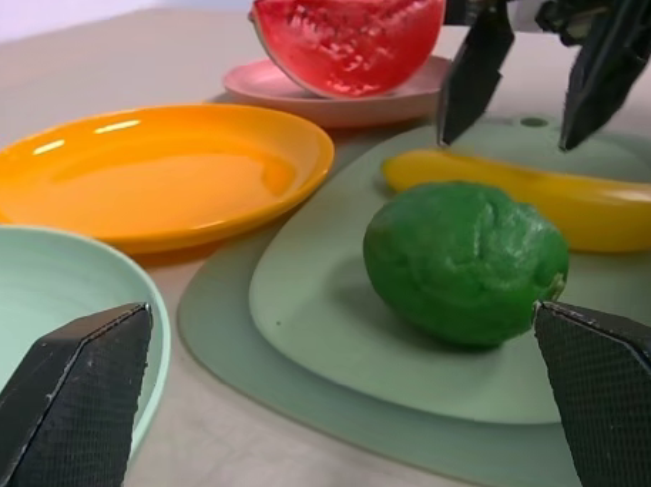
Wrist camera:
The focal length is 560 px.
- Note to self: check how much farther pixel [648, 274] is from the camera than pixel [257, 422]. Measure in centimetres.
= 6.4
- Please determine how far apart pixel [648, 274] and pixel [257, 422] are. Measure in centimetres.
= 17.1
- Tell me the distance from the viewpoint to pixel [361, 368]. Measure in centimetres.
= 18.6
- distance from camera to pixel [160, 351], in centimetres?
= 16.3
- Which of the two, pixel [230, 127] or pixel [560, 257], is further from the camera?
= pixel [230, 127]
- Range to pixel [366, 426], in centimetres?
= 16.7
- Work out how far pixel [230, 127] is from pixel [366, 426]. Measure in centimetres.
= 26.1
